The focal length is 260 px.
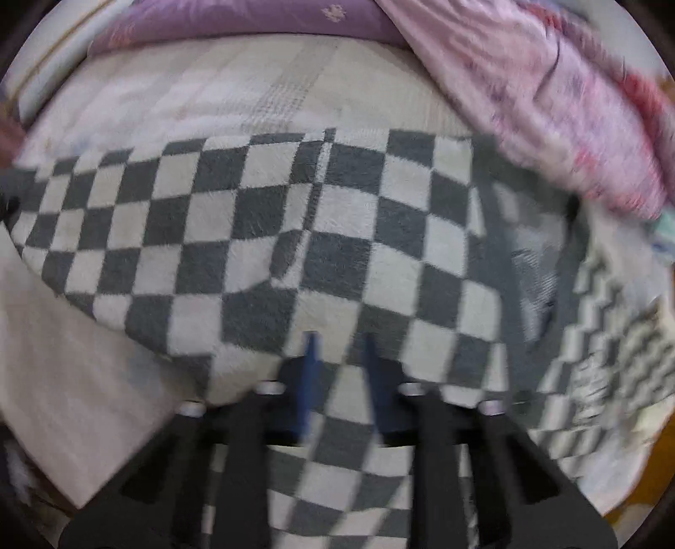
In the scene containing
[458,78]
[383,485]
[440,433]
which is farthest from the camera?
[458,78]

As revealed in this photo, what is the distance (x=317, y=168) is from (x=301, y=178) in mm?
16

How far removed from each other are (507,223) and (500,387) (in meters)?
0.178

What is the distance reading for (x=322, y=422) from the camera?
0.186 metres

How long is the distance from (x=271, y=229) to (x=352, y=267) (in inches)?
2.89

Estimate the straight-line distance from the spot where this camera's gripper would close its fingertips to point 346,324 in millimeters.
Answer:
65

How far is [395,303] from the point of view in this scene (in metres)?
0.203

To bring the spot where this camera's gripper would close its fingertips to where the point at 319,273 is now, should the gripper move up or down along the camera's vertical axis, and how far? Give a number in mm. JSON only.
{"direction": "up", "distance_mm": 38}

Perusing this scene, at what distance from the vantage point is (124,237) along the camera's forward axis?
0.200 meters

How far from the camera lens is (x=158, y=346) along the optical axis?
0.189 m

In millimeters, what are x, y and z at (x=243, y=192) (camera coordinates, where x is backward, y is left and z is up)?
(-215, 85, 75)

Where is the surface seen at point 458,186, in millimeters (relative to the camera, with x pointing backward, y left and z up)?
(-234, -122, 91)

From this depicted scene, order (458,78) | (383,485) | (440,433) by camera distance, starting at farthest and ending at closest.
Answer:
(458,78), (383,485), (440,433)

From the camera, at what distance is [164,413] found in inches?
7.15

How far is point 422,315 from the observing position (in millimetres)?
205

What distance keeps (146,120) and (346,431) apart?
1.411ft

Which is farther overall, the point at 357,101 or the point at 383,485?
the point at 357,101

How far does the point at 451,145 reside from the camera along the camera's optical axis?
0.238 m

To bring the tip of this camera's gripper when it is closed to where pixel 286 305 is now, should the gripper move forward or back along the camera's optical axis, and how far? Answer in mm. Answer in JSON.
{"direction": "forward", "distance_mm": 58}

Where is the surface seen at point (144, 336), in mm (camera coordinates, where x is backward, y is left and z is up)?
(-188, 178, -56)

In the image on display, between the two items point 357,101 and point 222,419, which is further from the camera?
point 357,101

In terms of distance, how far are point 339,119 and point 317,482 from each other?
0.362 meters

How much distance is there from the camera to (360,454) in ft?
0.598

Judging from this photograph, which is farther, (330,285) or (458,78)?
(458,78)

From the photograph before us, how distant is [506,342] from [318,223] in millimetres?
208

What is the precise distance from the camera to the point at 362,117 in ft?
0.835

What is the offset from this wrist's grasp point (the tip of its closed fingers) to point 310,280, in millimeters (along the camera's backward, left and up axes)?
(-64, 21, 33)
